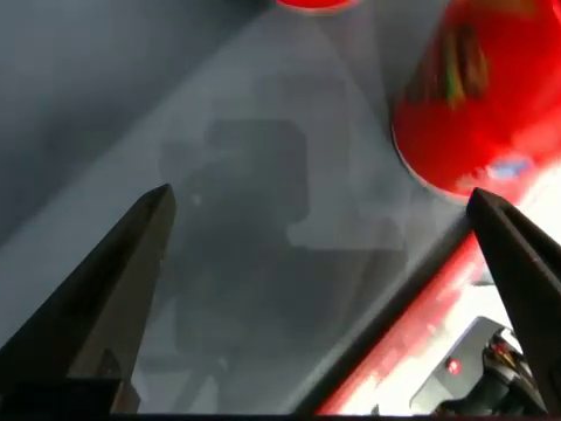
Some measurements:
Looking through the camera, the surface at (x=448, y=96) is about 12.2 cm away.
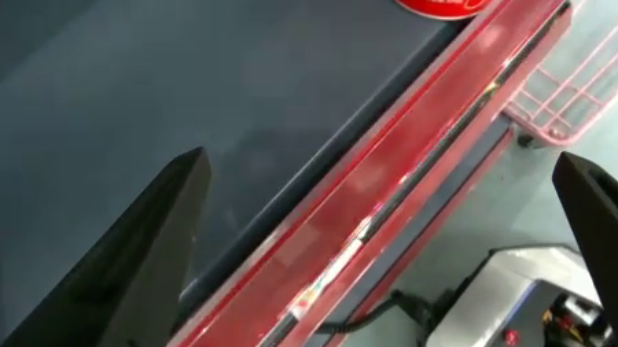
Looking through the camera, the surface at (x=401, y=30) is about 20.5 cm away.
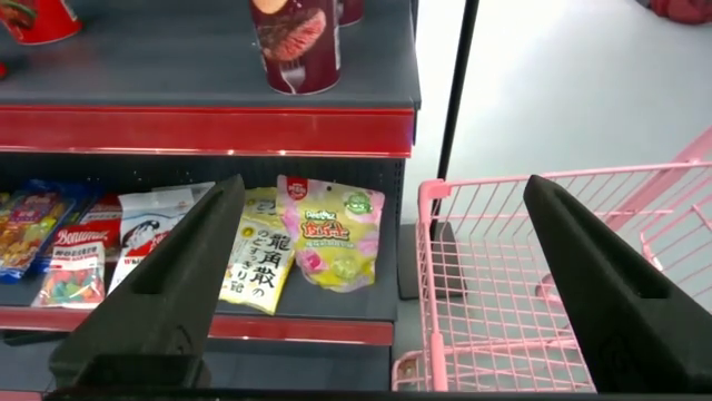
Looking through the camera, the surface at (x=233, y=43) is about 38.0 cm away.
